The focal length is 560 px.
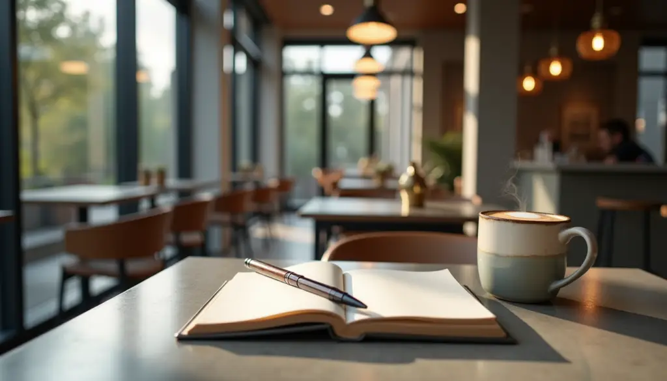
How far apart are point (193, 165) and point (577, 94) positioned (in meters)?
6.93

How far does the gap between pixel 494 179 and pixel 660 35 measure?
604 centimetres

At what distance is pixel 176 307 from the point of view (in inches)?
33.0

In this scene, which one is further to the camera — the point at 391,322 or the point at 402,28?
the point at 402,28

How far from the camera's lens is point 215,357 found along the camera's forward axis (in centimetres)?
64

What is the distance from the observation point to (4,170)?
2814mm

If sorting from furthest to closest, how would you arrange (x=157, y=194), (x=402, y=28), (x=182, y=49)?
1. (x=402, y=28)
2. (x=182, y=49)
3. (x=157, y=194)

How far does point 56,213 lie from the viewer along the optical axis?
16.5 feet

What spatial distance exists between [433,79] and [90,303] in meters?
8.10

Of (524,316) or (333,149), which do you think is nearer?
(524,316)

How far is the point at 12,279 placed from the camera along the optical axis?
287cm

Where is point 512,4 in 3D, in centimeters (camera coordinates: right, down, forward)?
(182, -189, 565)

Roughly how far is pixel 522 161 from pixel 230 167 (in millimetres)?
3689

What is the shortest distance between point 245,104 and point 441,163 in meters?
3.35

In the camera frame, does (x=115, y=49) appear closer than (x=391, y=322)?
No

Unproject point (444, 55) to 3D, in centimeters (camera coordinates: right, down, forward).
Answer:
(202, -245, 1010)

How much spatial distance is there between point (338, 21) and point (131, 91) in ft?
18.9

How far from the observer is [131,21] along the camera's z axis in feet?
14.6

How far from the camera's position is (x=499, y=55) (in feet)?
18.7

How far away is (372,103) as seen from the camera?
10508mm

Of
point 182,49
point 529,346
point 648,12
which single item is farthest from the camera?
point 648,12

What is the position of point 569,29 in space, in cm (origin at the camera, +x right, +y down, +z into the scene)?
(410, -280, 966)

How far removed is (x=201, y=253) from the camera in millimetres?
4867
